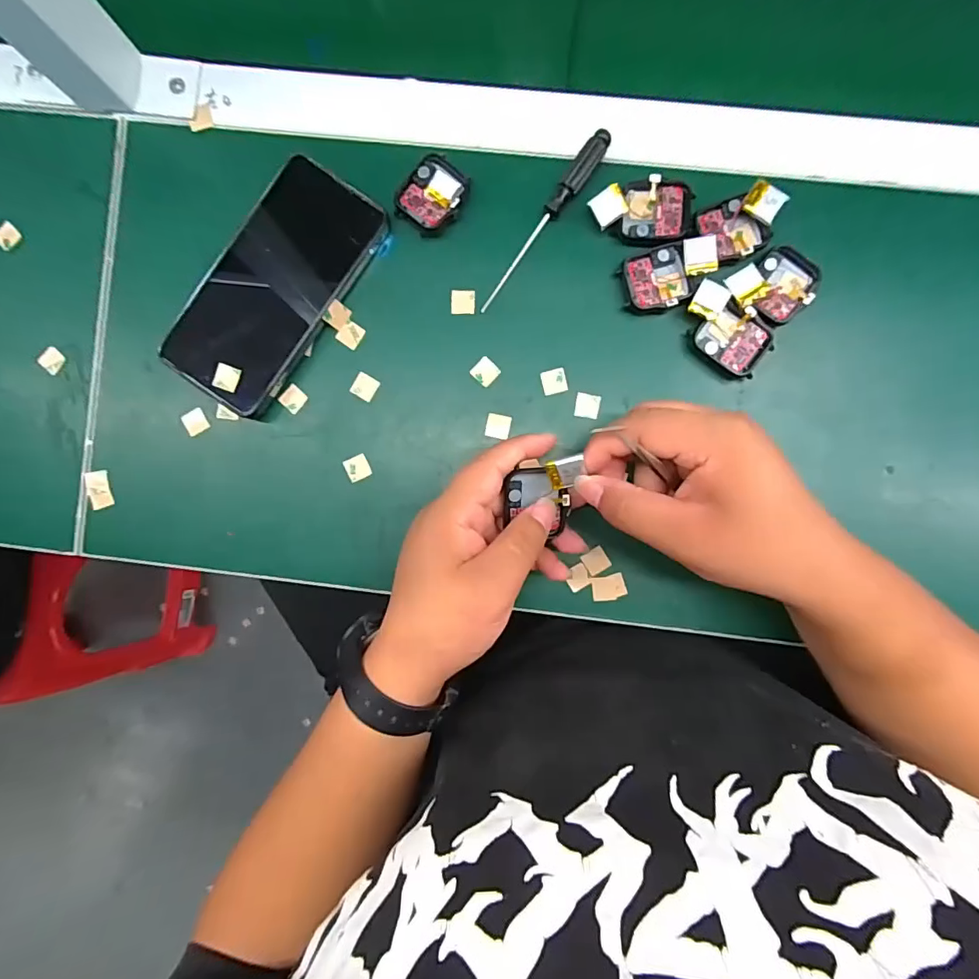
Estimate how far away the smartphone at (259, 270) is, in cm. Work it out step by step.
Edges: (347, 183), (203, 391)
Real size parallel to the image plane ≈ 16.7 cm
Apparent size = √((347 - 203)² + (391 - 183)²) = 253 px
Focal length ≈ 490 px
Distance from the camera = focal length · real size / apparent size = 490 · 16.7 / 253 = 32.3 cm
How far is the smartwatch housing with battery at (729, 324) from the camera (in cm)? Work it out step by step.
Edges: (690, 299), (757, 363)
Real size parallel to the image plane ≈ 5.8 cm
Apparent size = √((757 - 690)² + (363 - 299)²) = 93 px
Distance from the camera = focal length · real size / apparent size = 490 · 5.8 / 93 = 30.6 cm
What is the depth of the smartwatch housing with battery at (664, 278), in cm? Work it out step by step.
Edges: (624, 288), (718, 259)
Real size parallel to the image plane ≈ 6.2 cm
Apparent size = √((718 - 624)² + (288 - 259)²) = 98 px
Distance from the camera = focal length · real size / apparent size = 490 · 6.2 / 98 = 31.0 cm
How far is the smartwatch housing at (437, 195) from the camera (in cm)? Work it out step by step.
Edges: (455, 168), (411, 223)
Real size parallel to the image plane ≈ 4.6 cm
Apparent size = √((455 - 411)² + (223 - 168)²) = 70 px
Distance from the camera = focal length · real size / apparent size = 490 · 4.6 / 70 = 32.2 cm
